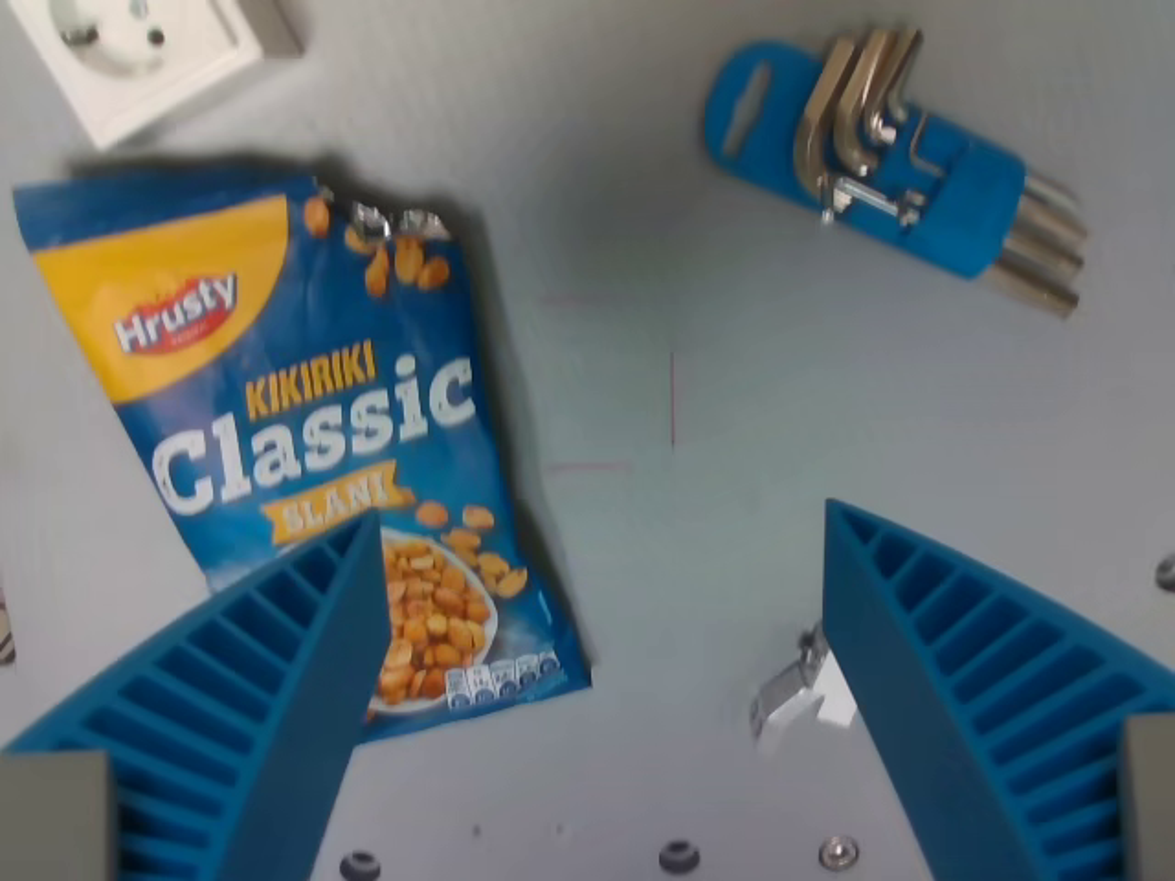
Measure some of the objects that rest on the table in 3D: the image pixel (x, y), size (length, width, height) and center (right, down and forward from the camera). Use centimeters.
blue hex key set: [839, 138], [14.3, 6.3, 2.4], [11.4, -9.8, 38.0] cm
blue peanut snack bag: [285, 360], [22.4, 13.1, 4.2], [-9.2, 0.7, 40.2] cm
small metal clip: [788, 694], [4.9, 1.3, 2.0], [8.2, 9.9, 44.8] cm

